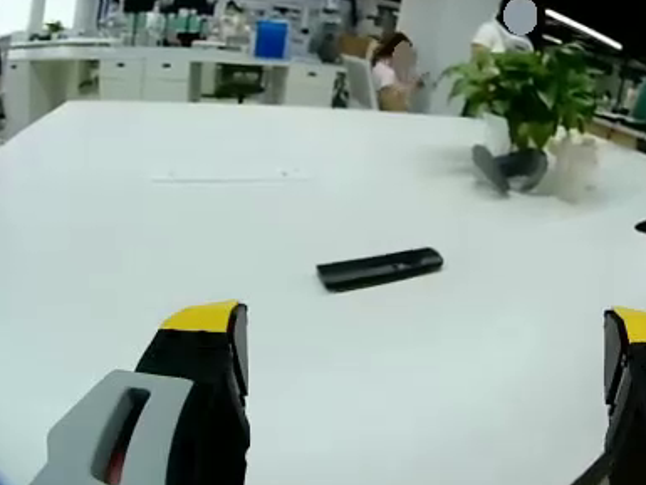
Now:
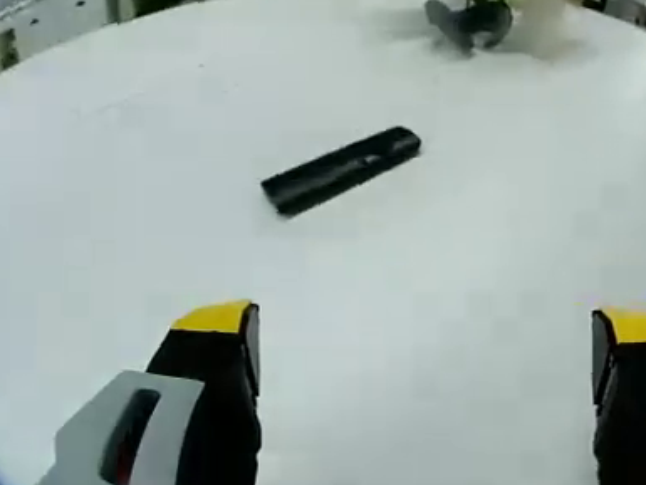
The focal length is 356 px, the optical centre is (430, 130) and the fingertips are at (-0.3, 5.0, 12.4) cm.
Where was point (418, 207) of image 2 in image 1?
[432, 307]
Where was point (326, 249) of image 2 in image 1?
[356, 327]
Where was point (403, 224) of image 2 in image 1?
[417, 316]
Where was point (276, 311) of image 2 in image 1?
[303, 368]
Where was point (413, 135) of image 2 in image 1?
[439, 255]
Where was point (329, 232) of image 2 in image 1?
[361, 315]
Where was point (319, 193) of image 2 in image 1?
[359, 282]
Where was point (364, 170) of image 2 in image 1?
[395, 273]
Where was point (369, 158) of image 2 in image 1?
[401, 266]
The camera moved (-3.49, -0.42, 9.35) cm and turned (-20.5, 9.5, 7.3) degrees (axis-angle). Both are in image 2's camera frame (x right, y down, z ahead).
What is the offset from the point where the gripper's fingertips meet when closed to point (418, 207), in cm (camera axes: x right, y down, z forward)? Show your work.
Same point in image 1: (432, 307)
Lens distortion: too large to triangulate
Depth by eye ≈ 28.1 cm
Right of the camera = (x - centre x) * depth / focal length = (418 - 430) * 28.1 / 356 = -0.9 cm
Down from the camera = (y - centre y) * depth / focal length = (207 - 130) * 28.1 / 356 = 6.1 cm
From the fingertips = (right, down, depth) - fingertips = (-0.9, 6.1, 28.1) - (-0.3, 5.0, 12.4) = (-0.6, 1.1, 15.7) cm
Between the fingers? no
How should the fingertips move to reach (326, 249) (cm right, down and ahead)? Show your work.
Same point in image 1: (356, 327)
Lens distortion: too large to triangulate
Depth by eye ≈ 23.1 cm
Right of the camera ≈ -7.3 cm
Down from the camera ≈ 8.3 cm
From the fingertips = (right, down, depth) - fingertips = (-7.3, 8.3, 23.1) - (-0.3, 5.0, 12.4) = (-7.0, 3.3, 10.7) cm
Between the fingers? no
